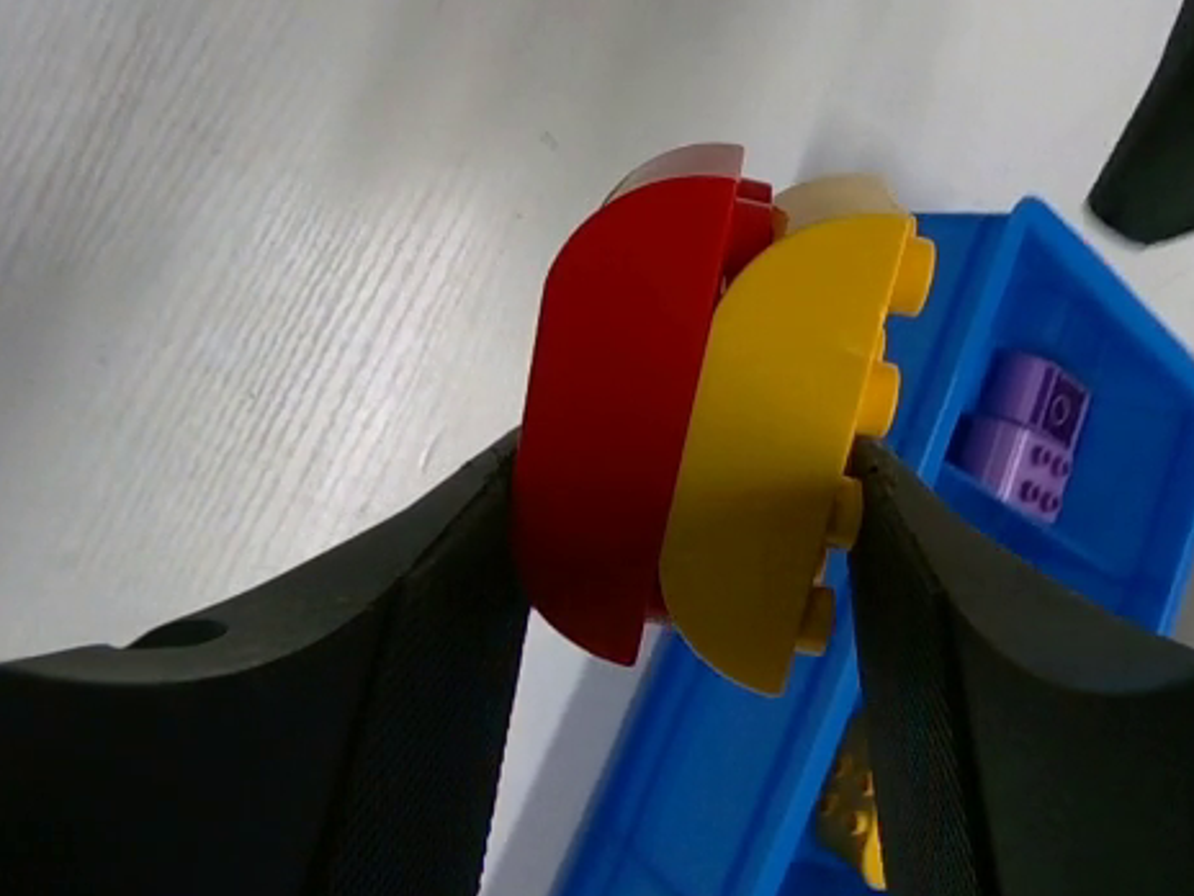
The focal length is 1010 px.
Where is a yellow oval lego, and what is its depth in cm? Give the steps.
Location: (799, 379)
Opposite edges: (717, 669), (845, 218)
Size in the image = sqrt((845 - 717)^2 + (669 - 218)^2) = 469 px
Real size: about 5.7 cm
Distance from the camera = focal length * real size / size in the image = 1010 * 5.7 / 469 = 12.3 cm
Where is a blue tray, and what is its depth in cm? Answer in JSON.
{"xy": [696, 853], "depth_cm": 31.2}
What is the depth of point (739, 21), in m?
0.356
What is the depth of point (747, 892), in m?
0.291
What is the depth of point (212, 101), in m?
0.254
